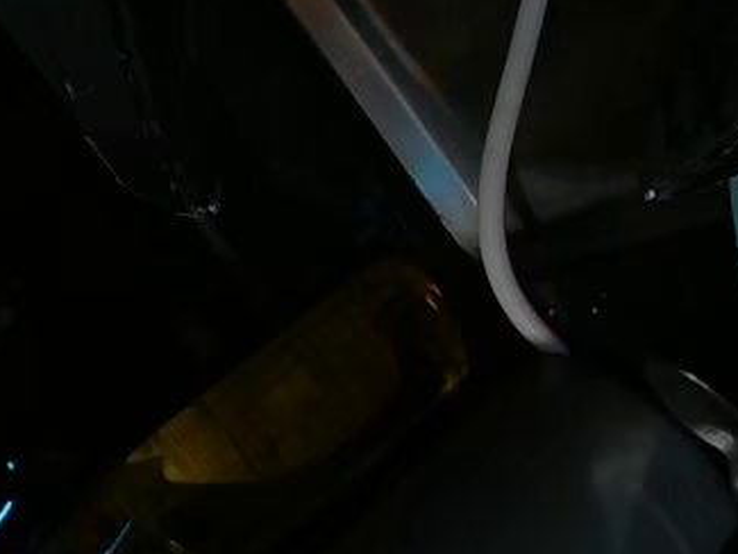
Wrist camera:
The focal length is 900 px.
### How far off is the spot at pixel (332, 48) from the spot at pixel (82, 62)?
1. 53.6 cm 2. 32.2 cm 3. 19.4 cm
2. 32.2 cm

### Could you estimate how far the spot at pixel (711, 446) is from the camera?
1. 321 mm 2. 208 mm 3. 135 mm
1. 321 mm

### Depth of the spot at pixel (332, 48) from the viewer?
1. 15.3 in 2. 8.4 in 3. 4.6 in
1. 15.3 in

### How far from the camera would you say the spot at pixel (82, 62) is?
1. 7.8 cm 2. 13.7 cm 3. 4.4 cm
1. 7.8 cm

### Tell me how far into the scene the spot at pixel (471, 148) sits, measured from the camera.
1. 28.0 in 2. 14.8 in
2. 14.8 in

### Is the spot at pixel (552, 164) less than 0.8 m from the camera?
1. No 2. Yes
2. Yes

